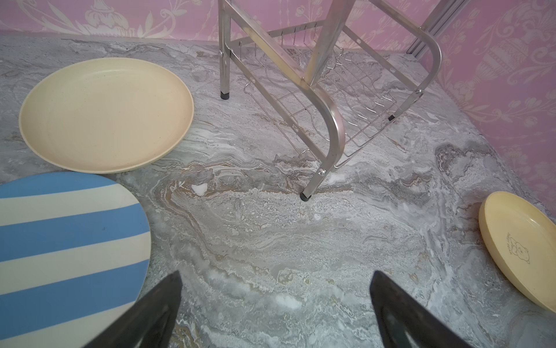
Please report the distance between the lens and the point at (186,235). Answer in centimetres. Reply in plain English.
Answer:
In camera coordinates, the point at (186,235) has a depth of 24.6cm.
please estimate depth for the cream plate at (105,114)
Answer in centimetres. Reply in plain English.
Answer:
From where the picture was taken, the cream plate at (105,114) is about 28.8cm away.
What's the distance from my viewpoint to the dish rack at (335,129) (centimetres)? Reply in plain English.
Answer:
The distance from the camera to the dish rack at (335,129) is 19.6cm.
